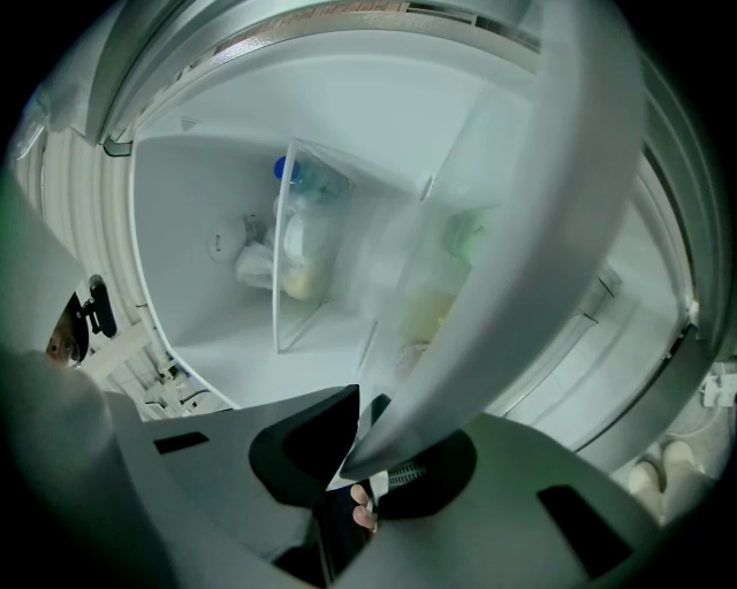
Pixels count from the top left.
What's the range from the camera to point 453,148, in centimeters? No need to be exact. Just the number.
13
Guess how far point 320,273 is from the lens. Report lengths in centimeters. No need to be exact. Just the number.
47
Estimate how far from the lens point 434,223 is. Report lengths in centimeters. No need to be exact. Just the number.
41
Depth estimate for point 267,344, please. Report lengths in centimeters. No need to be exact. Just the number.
38
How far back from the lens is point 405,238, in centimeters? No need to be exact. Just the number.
46
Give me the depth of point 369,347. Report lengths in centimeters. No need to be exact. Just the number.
47
